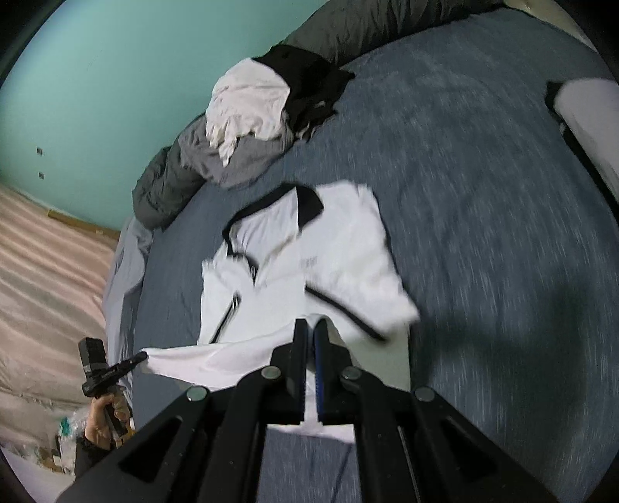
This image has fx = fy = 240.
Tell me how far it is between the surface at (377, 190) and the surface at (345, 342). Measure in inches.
About 8.9 inches.
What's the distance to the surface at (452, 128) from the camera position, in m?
About 0.278 meters.
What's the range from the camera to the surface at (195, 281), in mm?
About 635 millimeters.
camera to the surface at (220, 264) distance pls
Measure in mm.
About 557 millimeters.
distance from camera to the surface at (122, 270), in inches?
About 47.2 inches.
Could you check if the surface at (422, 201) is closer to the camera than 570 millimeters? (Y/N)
Y.
